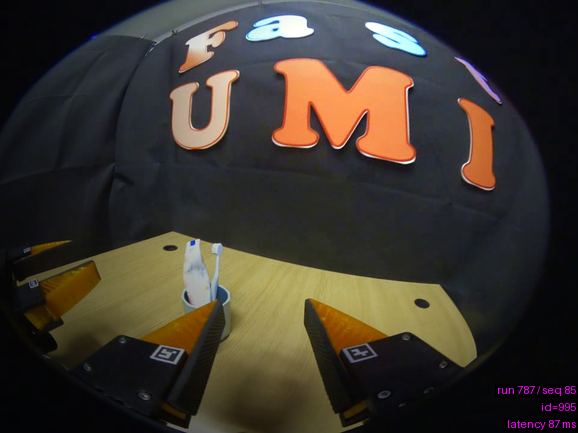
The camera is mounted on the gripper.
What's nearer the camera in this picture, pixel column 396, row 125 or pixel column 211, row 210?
Pixel column 396, row 125.
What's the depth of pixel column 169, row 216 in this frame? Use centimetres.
64.4 centimeters.
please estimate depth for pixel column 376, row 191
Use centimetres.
42.5 centimeters.
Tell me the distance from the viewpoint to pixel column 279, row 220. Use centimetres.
52.5 centimeters.
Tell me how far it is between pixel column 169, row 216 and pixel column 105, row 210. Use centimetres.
31.0 centimeters.
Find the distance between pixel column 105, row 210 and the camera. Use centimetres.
51.9 centimeters.
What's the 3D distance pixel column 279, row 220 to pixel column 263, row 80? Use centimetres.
43.0 centimeters.
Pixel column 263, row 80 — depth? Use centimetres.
36.4 centimeters.
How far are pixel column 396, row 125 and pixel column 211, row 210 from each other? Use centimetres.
58.8 centimeters.
